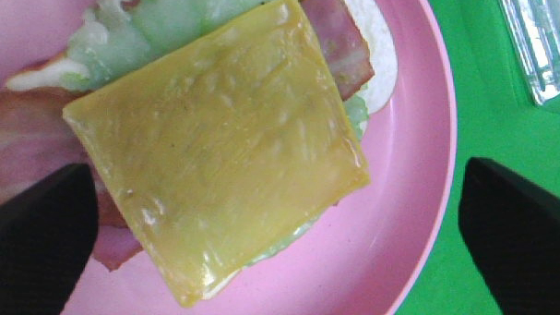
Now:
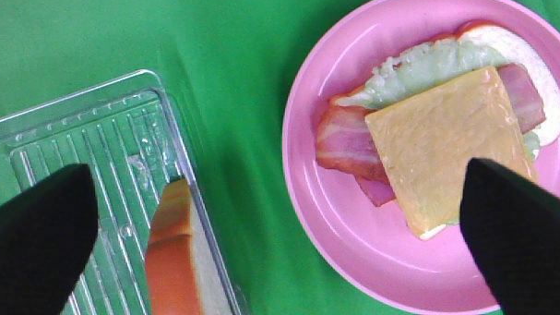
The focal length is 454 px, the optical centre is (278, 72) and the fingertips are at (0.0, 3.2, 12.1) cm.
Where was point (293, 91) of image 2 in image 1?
out of view
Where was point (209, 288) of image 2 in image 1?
out of view
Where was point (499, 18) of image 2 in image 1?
out of view
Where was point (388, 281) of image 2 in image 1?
out of view
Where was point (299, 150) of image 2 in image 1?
out of view
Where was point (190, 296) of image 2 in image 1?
out of view
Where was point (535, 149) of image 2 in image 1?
[362, 120]
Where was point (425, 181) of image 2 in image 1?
[195, 208]
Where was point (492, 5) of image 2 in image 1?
out of view
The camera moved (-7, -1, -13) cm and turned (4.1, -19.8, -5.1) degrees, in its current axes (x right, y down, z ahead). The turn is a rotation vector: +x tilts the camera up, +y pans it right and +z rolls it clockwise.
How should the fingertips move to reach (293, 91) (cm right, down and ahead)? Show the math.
Same point in image 1: out of view, so can't triangulate
Depth by eye ≈ 29.1 cm
Right of the camera = (x - centre x) * depth / focal length = (293 - 278) * 29.1 / 454 = 1.0 cm
Down from the camera = (y - centre y) * depth / focal length = (91 - 72) * 29.1 / 454 = 1.2 cm
Offset = (right, down, depth) - fingertips = (1.0, 1.2, 29.1) - (0.0, 3.2, 12.1) = (1.0, -2.0, 17.0) cm
Would the fingertips close on that exact spot? no
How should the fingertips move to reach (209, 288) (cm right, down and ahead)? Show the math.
Same point in image 1: out of view, so can't triangulate
Depth by eye ≈ 22.3 cm
Right of the camera = (x - centre x) * depth / focal length = (209 - 278) * 22.3 / 454 = -3.4 cm
Down from the camera = (y - centre y) * depth / focal length = (288 - 72) * 22.3 / 454 = 10.6 cm
Offset = (right, down, depth) - fingertips = (-3.4, 10.6, 22.3) - (0.0, 3.2, 12.1) = (-3.4, 7.4, 10.2) cm
Would the fingertips close on that exact spot? no
